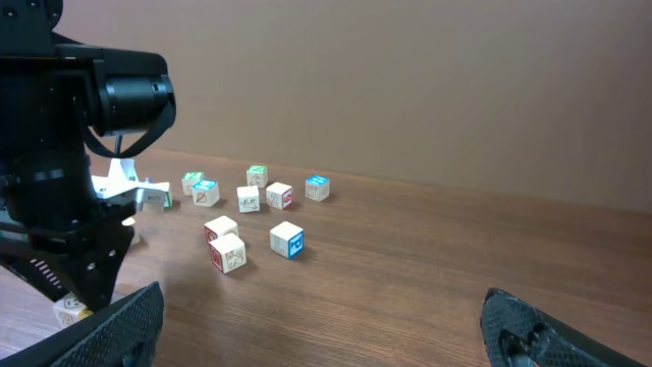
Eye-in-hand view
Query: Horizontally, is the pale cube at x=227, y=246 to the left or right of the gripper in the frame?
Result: left
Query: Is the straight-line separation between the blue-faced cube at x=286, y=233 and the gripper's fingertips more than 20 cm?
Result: Yes.
